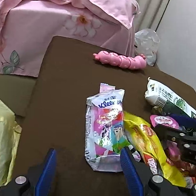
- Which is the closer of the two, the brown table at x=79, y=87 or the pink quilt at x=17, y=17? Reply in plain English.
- Measured from the camera, the closer of the brown table at x=79, y=87 and the pink quilt at x=17, y=17 is the brown table.
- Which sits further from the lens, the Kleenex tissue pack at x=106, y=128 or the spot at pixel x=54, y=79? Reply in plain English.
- For the spot at pixel x=54, y=79 versus the Kleenex tissue pack at x=106, y=128, the deeper object is the spot at pixel x=54, y=79.
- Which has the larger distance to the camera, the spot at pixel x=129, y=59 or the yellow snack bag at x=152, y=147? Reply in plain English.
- Of the two, the spot at pixel x=129, y=59 and the yellow snack bag at x=152, y=147, the farther is the spot at pixel x=129, y=59.
